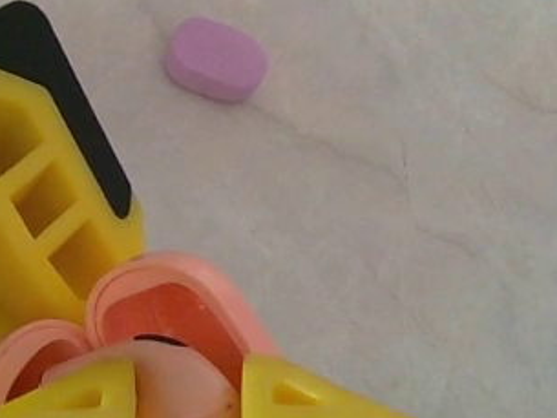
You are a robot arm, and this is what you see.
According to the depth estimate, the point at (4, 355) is 95 millimetres from the camera.
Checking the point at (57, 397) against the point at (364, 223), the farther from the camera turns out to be the point at (364, 223).
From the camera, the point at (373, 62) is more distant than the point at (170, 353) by 392 millimetres.
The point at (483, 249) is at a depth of 457 millimetres.
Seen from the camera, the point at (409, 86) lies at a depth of 485 millimetres.
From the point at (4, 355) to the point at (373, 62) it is 416 millimetres.
